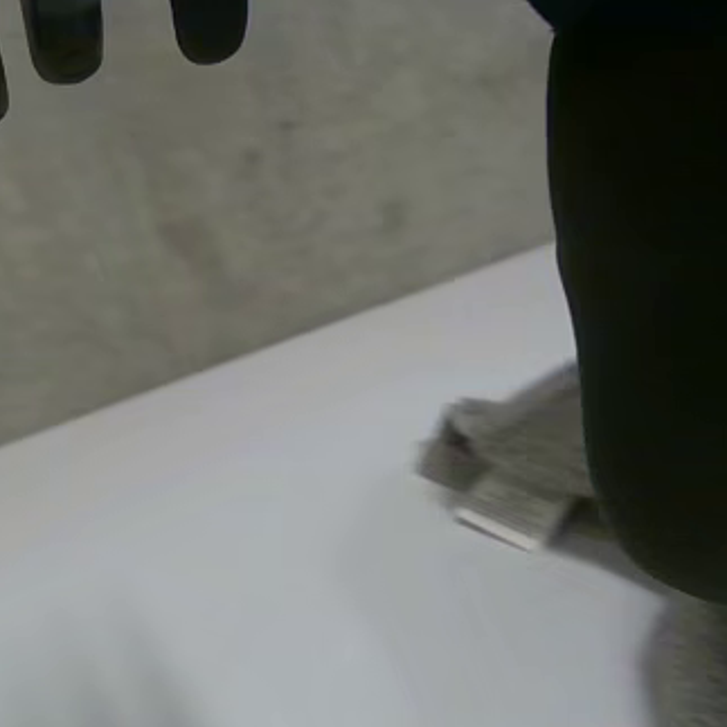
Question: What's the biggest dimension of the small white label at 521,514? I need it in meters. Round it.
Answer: 0.05 m

